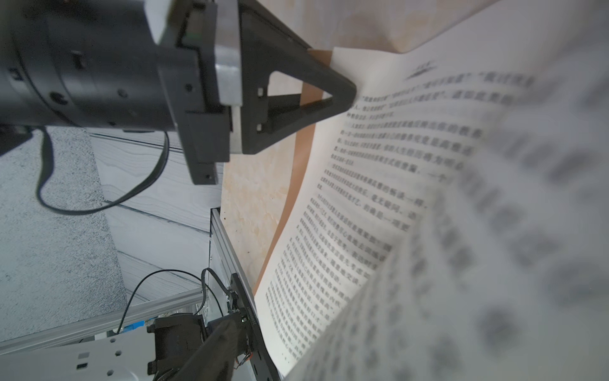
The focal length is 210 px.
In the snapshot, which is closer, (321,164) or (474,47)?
(474,47)

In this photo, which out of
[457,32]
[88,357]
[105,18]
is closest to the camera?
[105,18]

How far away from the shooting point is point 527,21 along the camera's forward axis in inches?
3.18

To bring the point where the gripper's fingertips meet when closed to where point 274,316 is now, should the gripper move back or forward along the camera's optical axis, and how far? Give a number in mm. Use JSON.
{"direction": "forward", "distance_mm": 72}

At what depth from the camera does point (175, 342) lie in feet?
0.953

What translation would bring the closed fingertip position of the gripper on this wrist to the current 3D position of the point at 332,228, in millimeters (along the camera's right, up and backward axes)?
(15, 33, -42)

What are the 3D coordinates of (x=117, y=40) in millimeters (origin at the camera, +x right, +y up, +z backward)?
(-73, 59, -85)

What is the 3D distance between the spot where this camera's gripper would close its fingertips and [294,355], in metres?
0.066

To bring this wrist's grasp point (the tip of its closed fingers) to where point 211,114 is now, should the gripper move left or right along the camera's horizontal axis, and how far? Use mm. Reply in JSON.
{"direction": "left", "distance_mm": 43}

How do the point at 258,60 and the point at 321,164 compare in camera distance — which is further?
the point at 321,164

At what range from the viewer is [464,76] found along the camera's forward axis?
93mm

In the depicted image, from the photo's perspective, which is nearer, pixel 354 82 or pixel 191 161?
pixel 191 161

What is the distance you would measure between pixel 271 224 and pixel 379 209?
189mm

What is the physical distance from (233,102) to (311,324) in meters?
0.126

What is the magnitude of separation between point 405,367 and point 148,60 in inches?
5.61

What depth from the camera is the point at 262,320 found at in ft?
0.594

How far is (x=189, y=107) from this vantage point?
0.086 metres

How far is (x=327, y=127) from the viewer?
158mm

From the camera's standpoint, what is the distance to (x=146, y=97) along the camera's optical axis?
98mm

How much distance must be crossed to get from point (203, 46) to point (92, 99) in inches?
2.44

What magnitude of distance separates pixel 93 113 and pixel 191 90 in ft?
0.193

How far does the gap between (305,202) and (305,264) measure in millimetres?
45

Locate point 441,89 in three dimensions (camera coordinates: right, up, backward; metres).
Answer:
(0.066, 0.048, -0.100)

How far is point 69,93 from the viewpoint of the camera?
0.091 meters

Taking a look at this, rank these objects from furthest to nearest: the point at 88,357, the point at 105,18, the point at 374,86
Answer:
the point at 88,357 → the point at 374,86 → the point at 105,18

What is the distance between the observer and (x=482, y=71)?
8.7 cm

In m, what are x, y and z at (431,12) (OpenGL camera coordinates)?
(0.069, 0.093, -0.113)
